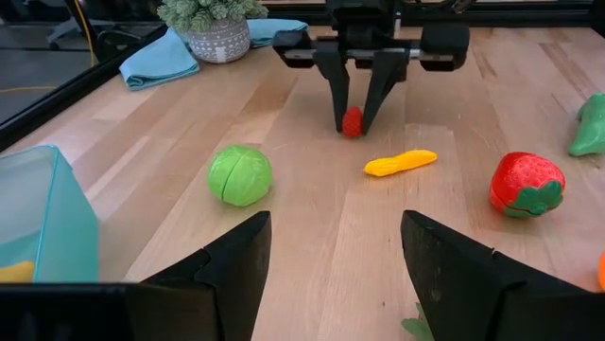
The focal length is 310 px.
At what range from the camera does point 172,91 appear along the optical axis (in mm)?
415

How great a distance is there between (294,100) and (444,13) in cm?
33.0

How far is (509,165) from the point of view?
8.34 inches

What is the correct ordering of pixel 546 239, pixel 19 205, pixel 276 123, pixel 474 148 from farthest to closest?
pixel 276 123, pixel 474 148, pixel 19 205, pixel 546 239

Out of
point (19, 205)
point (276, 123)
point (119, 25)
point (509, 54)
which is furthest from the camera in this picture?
point (119, 25)

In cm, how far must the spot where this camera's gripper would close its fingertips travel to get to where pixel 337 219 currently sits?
12.7

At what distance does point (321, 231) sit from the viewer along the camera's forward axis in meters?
0.23

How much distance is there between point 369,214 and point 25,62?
3845 millimetres

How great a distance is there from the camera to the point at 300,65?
360 millimetres

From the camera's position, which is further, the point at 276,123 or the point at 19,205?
the point at 276,123

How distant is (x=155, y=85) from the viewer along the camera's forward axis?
0.43 meters

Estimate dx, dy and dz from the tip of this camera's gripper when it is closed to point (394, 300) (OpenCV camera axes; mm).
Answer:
(44, 58, 75)

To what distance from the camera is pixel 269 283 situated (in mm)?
198

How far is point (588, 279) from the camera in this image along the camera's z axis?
18.6cm

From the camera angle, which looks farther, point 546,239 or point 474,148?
point 474,148

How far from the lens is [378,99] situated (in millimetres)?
292

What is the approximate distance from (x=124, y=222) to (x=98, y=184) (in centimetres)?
6.7

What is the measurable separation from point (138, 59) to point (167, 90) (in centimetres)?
10.4

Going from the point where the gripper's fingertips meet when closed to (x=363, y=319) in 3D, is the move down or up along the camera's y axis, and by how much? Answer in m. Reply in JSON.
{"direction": "down", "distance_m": 0.065}

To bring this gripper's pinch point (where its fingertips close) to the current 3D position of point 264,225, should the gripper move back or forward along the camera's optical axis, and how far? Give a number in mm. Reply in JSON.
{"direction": "back", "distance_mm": 17}

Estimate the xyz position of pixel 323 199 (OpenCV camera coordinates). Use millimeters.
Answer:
(15, 21, 250)

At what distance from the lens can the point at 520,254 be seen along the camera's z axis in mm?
199

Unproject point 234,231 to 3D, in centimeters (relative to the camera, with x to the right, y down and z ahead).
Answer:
(-2.0, 1.6, 8.7)

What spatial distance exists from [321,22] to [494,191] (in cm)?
46.2

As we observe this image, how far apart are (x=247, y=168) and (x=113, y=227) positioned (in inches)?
4.76

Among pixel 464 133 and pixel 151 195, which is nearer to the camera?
pixel 151 195

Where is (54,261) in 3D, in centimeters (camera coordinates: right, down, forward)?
(-13.3, 4.6, 16.0)
